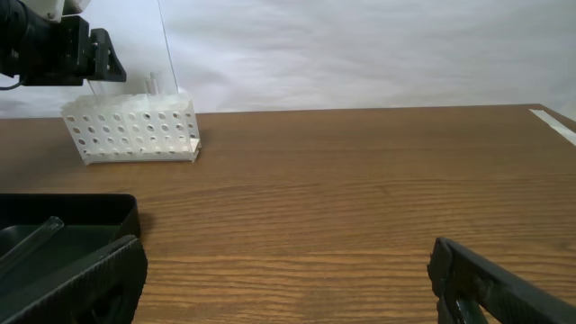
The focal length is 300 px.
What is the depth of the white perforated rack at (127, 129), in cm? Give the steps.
Real span ≈ 18.7 cm
Edge pixels: (69, 131), (197, 126)
Span in pixels = √((197 − 69)² + (131 − 126)²) = 128 px
Depth = focal length × real span / span in pixels = 300 × 18.7 / 128 = 43.8 cm
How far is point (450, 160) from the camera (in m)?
0.45
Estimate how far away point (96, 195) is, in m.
0.32
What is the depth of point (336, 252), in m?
0.31
